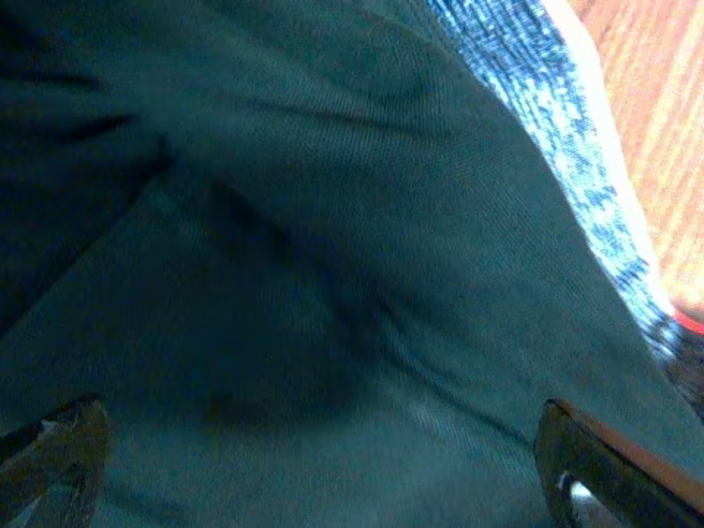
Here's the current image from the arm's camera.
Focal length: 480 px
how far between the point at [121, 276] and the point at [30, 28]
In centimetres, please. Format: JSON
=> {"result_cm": 7.6}
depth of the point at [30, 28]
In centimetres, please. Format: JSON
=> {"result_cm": 13.1}
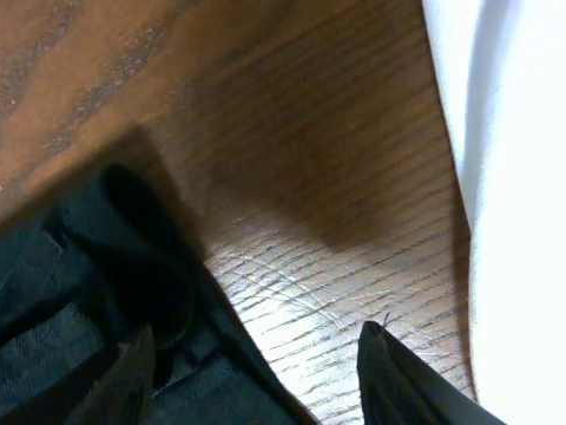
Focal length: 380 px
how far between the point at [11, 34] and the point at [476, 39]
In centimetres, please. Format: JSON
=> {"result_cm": 13.7}
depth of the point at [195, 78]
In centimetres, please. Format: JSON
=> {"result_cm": 11.2}
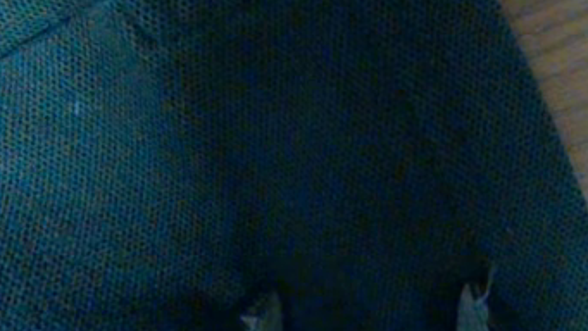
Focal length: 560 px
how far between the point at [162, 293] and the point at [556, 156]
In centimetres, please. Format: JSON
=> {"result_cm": 6.8}
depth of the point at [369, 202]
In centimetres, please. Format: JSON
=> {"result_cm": 8.7}
